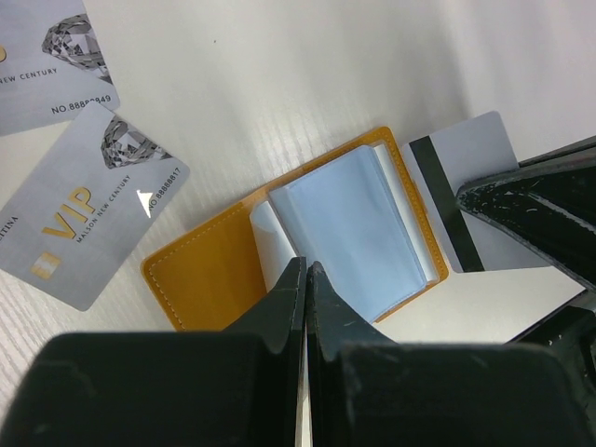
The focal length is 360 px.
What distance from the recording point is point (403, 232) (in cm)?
21.5

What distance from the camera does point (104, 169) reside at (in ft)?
0.554

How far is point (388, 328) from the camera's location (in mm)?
229

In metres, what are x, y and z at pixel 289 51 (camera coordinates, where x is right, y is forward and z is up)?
(-0.007, 0.191, 0.091)

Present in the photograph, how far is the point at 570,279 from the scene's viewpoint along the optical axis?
0.279 m

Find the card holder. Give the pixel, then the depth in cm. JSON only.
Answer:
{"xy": [209, 279], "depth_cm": 18.9}

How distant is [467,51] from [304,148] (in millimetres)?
126

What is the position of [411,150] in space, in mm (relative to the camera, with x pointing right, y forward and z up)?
(61, 203, 41)

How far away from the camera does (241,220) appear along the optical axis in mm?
191

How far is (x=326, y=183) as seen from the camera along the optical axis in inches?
7.63

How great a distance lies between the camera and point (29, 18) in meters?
0.154

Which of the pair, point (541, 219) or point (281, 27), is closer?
point (541, 219)

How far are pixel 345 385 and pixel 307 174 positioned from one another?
167mm

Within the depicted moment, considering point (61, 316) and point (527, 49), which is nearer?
point (61, 316)

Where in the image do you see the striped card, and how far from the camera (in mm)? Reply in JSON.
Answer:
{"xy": [475, 150], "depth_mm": 179}

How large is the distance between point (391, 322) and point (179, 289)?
13.0cm

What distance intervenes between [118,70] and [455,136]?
16.5 cm

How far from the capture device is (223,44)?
180mm

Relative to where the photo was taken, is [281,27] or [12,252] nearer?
[12,252]
